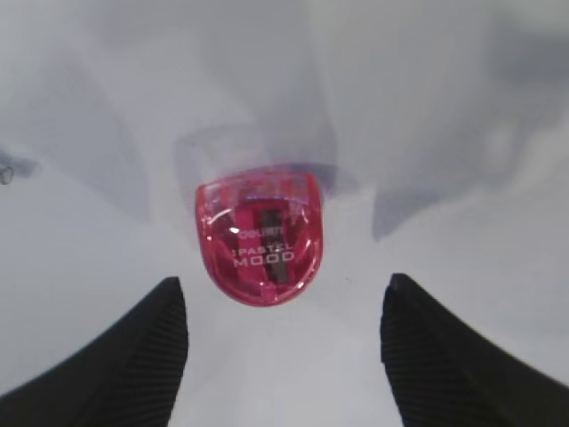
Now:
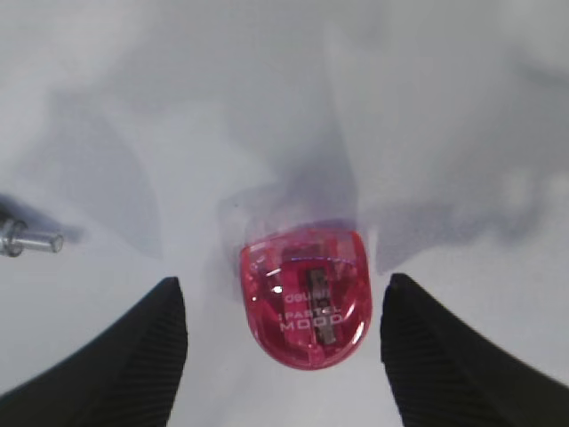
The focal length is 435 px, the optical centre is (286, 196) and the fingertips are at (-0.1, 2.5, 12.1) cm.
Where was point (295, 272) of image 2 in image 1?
[250, 211]
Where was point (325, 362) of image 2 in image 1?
[278, 298]
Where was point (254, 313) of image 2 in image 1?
[209, 251]
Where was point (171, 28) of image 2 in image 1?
out of view
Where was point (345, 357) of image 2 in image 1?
[297, 293]
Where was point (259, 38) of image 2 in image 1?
out of view
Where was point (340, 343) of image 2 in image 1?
[293, 280]
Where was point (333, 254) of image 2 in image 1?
[288, 194]
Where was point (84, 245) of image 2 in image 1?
[33, 179]
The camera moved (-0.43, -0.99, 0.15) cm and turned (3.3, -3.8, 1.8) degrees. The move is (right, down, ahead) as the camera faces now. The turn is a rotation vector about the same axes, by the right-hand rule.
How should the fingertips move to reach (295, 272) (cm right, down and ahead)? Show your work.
Match in image 1: (250, 211)
Lens distortion: small
Corrected for the turn = (250, 211) rotated by (-3.3, 3.8, -1.8) degrees = (280, 237)
Disparity in y = 237 − 272 = -35 px
Pixels from centre = 237 − 196 = 41 px
Depth = (focal length × move down − pixels from centre × move ahead) ÷ disparity = (435 × (-0.99) − 41 × 0.15) ÷ (-35) = (-430.65 − 6.15) ÷ (-35) = -436.8 ÷ (-35) = 12.5 cm
Right of the camera = (x − centre x) × depth ÷ focal length = (295 − 286) × 12.5 ÷ 435 = 0.3 cm
Down from the camera = (y − centre y) × depth ÷ focal length = (272 − 196) × 12.5 ÷ 435 = 2.2 cm
From the fingertips = (right, down, depth) − fingertips = (0.3, 2.2, 12.5) − (-0.1, 2.5, 12.1) = (0.4, -0.3, 0.4) cm
Would closing now pinch that exact spot? yes
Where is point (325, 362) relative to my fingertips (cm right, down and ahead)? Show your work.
Match in image 1: (278, 298)
Lens distortion: small
Corrected for the turn = (278, 298) rotated by (-3.3, 3.8, -1.8) degrees = (311, 325)
Disparity in y = 325 − 362 = -37 px
Pixels from centre = 325 − 196 = 129 px
Depth = (focal length × move down − pixels from centre × move ahead) ÷ disparity = (435 × (-0.99) − 129 × 0.15) ÷ (-37) = (-430.65 − 19.35) ÷ (-37) = -450 ÷ (-37) = 12.2 cm
Right of the camera = (x − centre x) × depth ÷ focal length = (325 − 286) × 12.2 ÷ 435 = 1.1 cm
Down from the camera = (y − centre y) × depth ÷ focal length = (362 − 196) × 12.2 ÷ 435 = 4.7 cm
From the fingertips = (right, down, depth) − fingertips = (1.1, 4.7, 12.2) − (-0.1, 2.5, 12.1) = (1.2, 2.2, 0.1) cm
Would closing now pinch that exact spot? no
